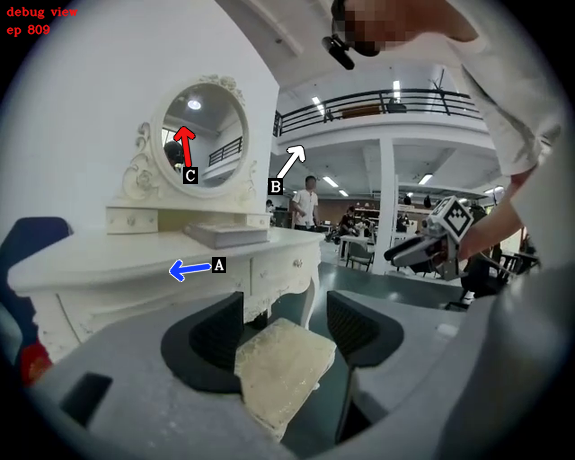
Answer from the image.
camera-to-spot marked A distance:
17 cm
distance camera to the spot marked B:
288 cm
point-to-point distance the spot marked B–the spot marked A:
334 cm
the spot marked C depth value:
45 cm
